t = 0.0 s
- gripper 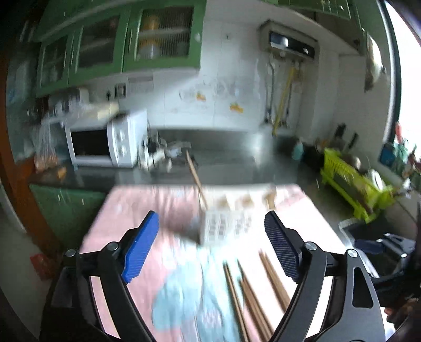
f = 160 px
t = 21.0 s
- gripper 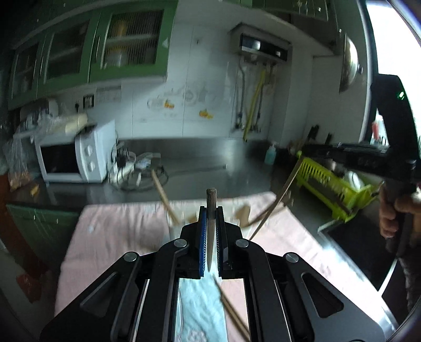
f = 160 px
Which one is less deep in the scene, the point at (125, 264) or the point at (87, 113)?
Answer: The point at (125, 264)
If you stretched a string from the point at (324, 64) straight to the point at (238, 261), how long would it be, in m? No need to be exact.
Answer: Approx. 1.31 m
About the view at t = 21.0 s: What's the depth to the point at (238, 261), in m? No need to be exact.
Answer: Approx. 0.07 m
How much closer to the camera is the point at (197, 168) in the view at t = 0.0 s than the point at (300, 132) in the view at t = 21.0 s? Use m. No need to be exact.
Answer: 0.29 m
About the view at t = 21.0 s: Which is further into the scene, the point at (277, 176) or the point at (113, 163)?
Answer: The point at (277, 176)
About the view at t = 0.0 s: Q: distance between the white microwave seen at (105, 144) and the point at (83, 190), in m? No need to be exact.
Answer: Approx. 0.25 m
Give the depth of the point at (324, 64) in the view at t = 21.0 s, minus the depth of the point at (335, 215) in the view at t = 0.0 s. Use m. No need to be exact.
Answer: 0.24 m
